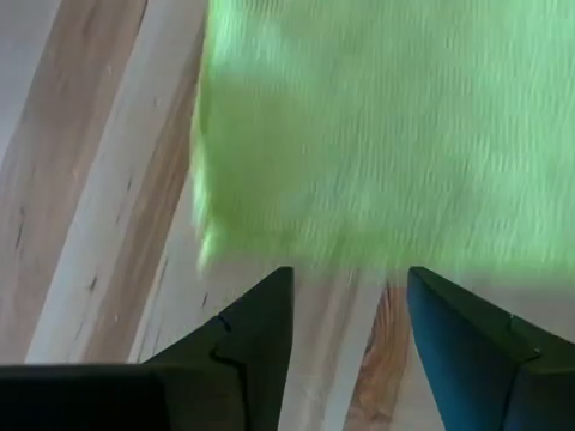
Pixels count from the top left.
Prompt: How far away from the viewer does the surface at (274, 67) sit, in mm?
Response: About 160 mm

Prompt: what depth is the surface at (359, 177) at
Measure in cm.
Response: About 14.6 cm

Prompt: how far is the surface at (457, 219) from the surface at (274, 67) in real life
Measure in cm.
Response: About 9.4 cm

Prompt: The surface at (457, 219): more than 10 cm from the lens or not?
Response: Yes

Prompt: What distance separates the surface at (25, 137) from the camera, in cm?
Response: About 18.3 cm

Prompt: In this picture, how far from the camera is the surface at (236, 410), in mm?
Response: About 54 mm

